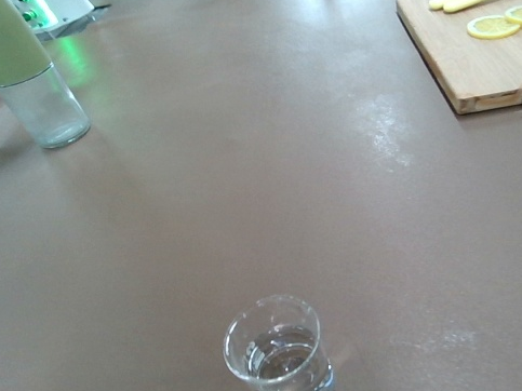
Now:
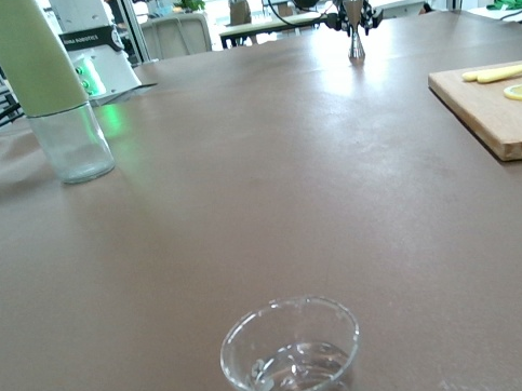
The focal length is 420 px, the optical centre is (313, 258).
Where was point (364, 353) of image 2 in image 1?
[333, 318]
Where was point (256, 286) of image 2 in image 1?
[243, 259]
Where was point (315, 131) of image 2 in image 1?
[283, 76]
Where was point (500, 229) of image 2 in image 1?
[448, 193]
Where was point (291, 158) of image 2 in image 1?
[262, 112]
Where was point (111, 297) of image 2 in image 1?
[120, 275]
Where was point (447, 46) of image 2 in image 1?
out of view
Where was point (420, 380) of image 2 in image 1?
[375, 339]
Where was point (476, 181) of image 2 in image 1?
[432, 140]
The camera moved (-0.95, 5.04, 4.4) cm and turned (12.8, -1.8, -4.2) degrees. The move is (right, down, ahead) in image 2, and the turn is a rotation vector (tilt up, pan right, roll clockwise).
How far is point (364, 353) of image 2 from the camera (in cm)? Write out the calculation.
In image 1: (333, 318)
Lens distortion: small
With the camera's turn undone = (333, 318) rotated by (-12.8, 1.8, 4.2) degrees = (340, 421)
Disparity in y = 421 - 353 = 68 px
Pixels from centre = 421 - 258 = 163 px
Depth = (focal length · move down - pixels from centre · move ahead) / disparity = (420 · 5.04 - 163 · 4.4) / 68 = (2116.8 - 717.2) / 68 = 1399.6 / 68 = 20.6 cm
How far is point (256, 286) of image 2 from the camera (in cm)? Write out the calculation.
In image 1: (243, 259)
Lens distortion: small
With the camera's turn undone = (243, 259) rotated by (-12.8, 1.8, 4.2) degrees = (252, 349)
Disparity in y = 349 - 286 = 63 px
Pixels from centre = 349 - 258 = 91 px
Depth = (focal length · move down - pixels from centre · move ahead) / disparity = (420 · 5.04 - 91 · 4.4) / 63 = (2116.8 - 400.4) / 63 = 1716.4 / 63 = 27.2 cm
